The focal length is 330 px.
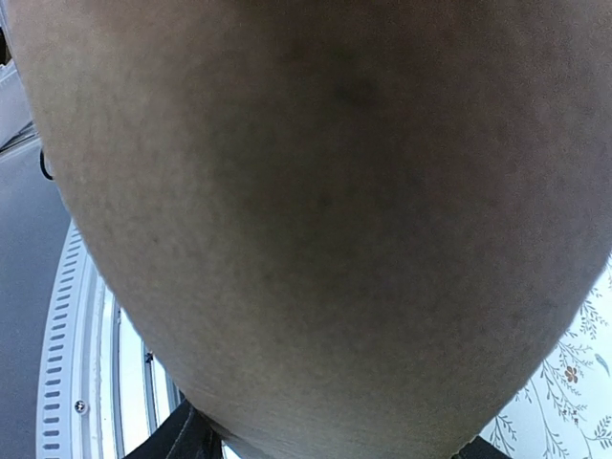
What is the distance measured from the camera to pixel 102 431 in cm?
16.8

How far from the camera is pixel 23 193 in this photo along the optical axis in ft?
1.286

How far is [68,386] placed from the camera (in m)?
0.189

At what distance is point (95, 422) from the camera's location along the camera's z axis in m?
0.172

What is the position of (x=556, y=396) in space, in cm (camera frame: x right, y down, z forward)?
(18.2, 12.3, 16.8)

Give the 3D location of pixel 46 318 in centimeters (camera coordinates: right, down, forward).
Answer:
(-24.9, 8.7, 23.4)

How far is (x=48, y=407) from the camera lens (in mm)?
174

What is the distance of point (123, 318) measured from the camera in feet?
0.776

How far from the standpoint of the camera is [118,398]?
18.7cm

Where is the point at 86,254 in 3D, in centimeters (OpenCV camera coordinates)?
(-23.1, 2.9, 28.8)

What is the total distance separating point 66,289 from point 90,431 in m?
0.149

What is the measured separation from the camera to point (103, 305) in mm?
244

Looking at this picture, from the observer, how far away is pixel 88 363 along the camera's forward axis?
0.204m
